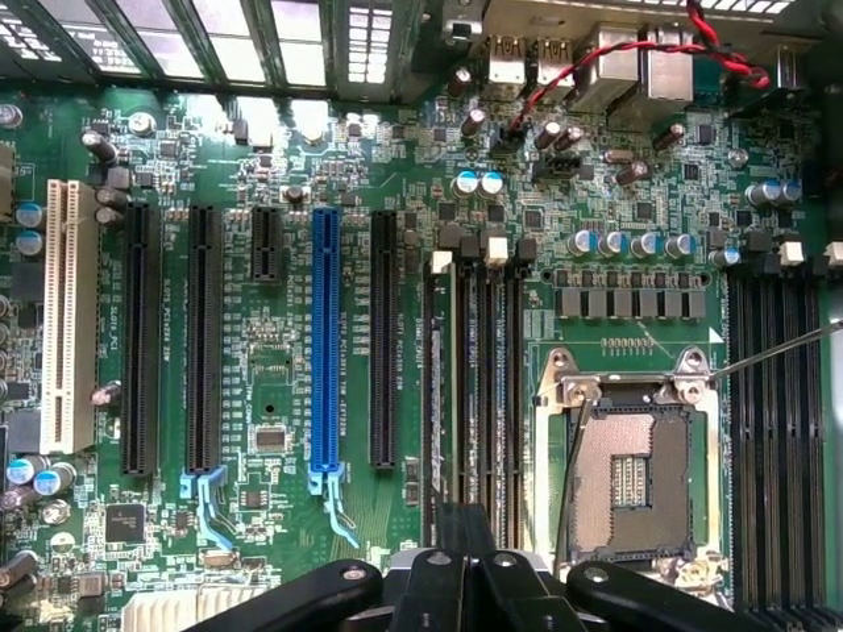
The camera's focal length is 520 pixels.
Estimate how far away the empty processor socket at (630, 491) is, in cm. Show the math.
Real size ≈ 5.8 cm
Opposite edges: (630, 408), (630, 560)
Size in the image = 560 - 408 = 152 px
Depth = focal length * real size / size in the image = 520 * 5.8 / 152 = 19.8 cm
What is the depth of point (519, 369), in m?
0.192
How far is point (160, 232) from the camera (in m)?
0.179
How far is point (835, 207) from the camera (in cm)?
21.2
